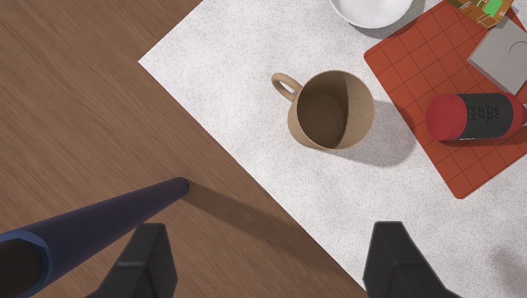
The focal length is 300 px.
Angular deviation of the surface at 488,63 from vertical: 90°
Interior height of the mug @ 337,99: 0.095 metres
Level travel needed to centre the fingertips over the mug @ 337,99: 0.123 metres
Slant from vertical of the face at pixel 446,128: 0°
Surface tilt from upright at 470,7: 0°
